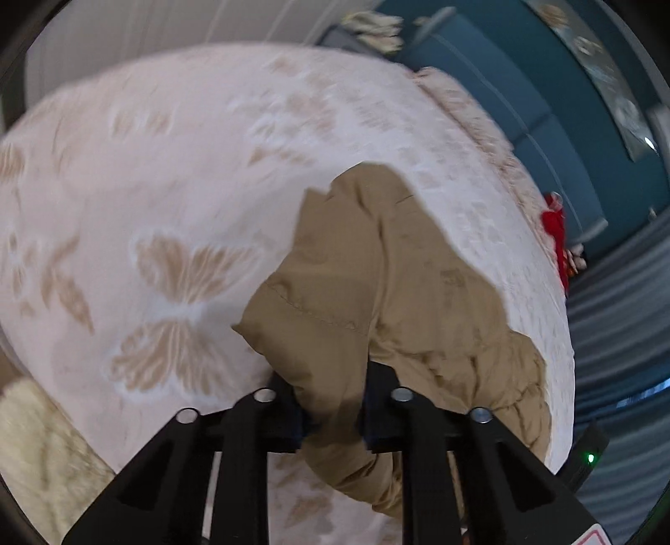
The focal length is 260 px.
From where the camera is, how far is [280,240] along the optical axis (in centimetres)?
20.7

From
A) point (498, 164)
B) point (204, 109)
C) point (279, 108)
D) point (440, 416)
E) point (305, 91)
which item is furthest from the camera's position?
point (498, 164)

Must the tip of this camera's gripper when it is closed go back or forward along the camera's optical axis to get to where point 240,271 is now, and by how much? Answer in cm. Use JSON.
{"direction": "forward", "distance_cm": 4.5}

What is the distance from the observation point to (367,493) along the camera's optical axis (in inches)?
4.16

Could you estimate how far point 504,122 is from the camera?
44.66 inches

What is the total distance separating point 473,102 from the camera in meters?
1.002

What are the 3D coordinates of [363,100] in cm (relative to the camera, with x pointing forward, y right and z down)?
(44.3, 5.6, -37.5)

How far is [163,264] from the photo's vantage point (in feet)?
0.466

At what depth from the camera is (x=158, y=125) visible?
6.65 inches

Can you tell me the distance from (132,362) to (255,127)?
10.04 inches

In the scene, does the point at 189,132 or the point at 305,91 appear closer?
the point at 189,132

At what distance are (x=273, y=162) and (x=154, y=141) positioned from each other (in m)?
0.122

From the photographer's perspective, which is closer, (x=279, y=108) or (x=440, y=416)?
(x=440, y=416)

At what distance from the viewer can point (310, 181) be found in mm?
257

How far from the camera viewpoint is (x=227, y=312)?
0.159 metres

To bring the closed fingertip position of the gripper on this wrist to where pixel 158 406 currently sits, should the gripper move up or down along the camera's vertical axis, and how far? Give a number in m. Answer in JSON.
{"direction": "down", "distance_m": 0.037}

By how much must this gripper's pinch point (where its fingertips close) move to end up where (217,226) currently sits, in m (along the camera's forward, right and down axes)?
(0.046, -0.088, -0.076)

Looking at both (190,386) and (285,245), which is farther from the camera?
(285,245)

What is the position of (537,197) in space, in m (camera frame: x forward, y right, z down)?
(1.123, 1.183, -0.492)

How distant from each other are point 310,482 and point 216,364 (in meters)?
0.105

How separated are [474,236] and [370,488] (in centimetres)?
49.6

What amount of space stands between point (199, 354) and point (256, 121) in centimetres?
25.2

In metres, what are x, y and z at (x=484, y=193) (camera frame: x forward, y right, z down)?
(0.683, 0.462, -0.276)

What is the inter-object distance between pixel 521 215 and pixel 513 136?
2.091ft

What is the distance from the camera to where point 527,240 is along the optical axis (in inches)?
34.84

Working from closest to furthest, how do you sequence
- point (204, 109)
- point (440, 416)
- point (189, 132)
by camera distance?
point (440, 416)
point (189, 132)
point (204, 109)

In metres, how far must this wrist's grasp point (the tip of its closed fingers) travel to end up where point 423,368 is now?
0.111
